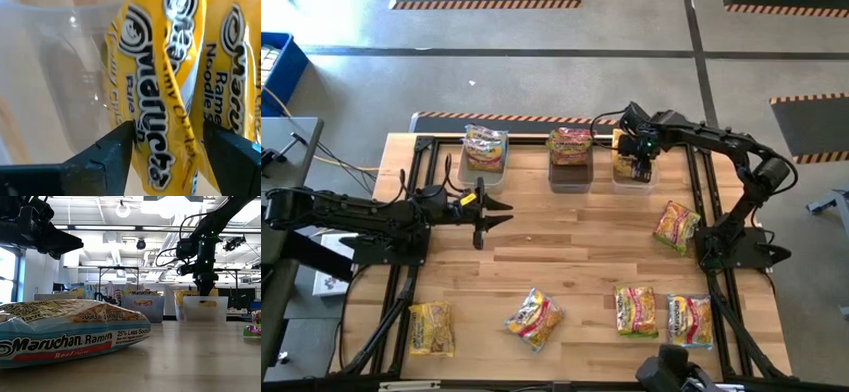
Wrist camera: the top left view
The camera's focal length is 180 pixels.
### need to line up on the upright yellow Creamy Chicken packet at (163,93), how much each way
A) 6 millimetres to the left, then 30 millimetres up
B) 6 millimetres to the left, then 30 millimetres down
A) 6 millimetres to the left, then 30 millimetres up

